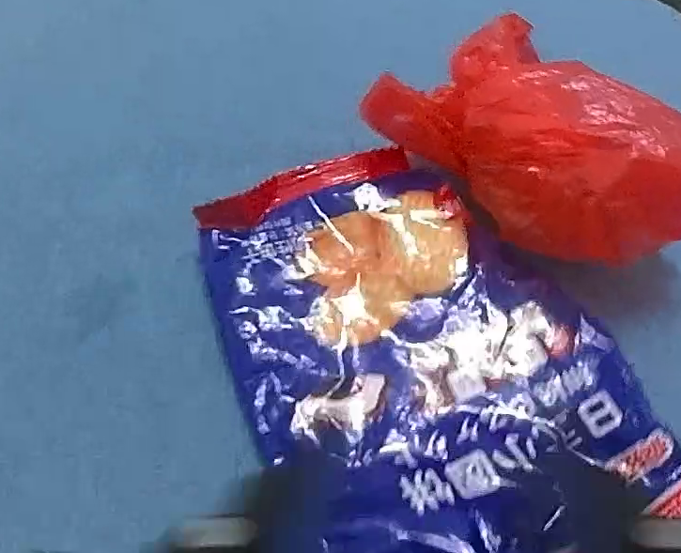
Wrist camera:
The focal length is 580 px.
Prompt: What's the range from the camera to the surface at (642,281)? (in cm)
Response: 16.3

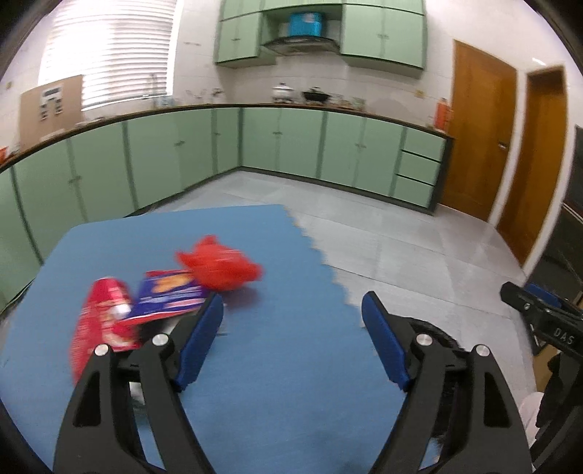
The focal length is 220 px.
Prompt: What's the range from the camera to the surface at (390,350)? (in cm)
Response: 7.3

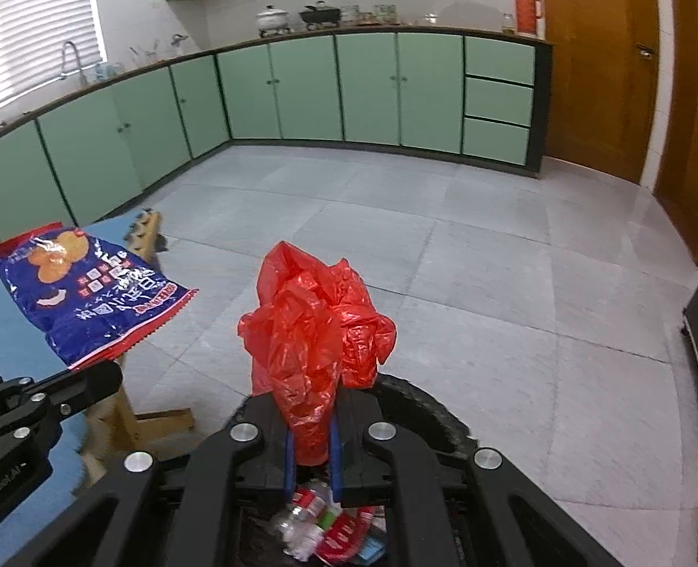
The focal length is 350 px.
Prompt: What's the range from the camera to the surface at (256,249)? (in cm)
Response: 126.6

